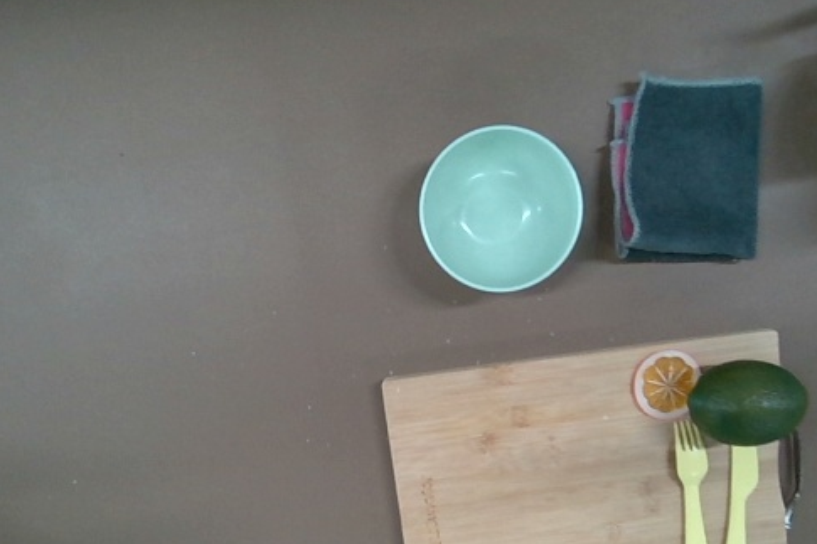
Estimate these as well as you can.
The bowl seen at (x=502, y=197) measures 11.8 centimetres across.
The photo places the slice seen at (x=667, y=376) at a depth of 53.0 centimetres.
